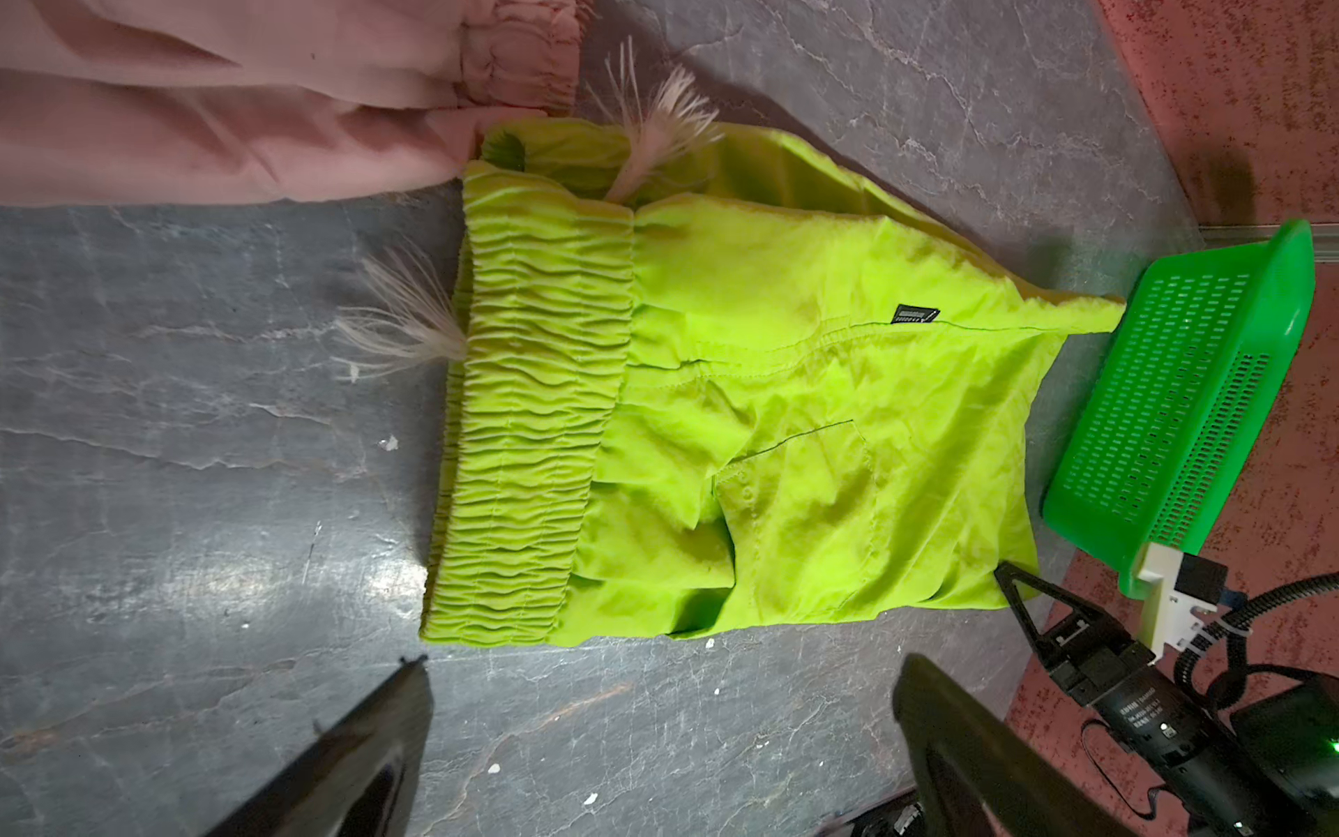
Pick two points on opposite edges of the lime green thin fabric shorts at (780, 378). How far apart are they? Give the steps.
Actual size ≈ 25.4 cm
Edge pixels: (757, 625), (803, 143)
Size in pixels = sqrt((803 - 757)^2 + (625 - 143)^2) = 484 px
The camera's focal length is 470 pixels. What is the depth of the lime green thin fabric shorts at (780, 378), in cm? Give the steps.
Distance from the camera = focal length * actual size / size in pixels = 470 * 25.4 / 484 = 24.7 cm
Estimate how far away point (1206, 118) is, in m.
0.463
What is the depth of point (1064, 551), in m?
0.639
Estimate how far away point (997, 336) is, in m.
0.361
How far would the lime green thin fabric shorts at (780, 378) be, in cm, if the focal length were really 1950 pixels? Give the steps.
Distance from the camera = focal length * actual size / size in pixels = 1950 * 25.4 / 484 = 102.3 cm
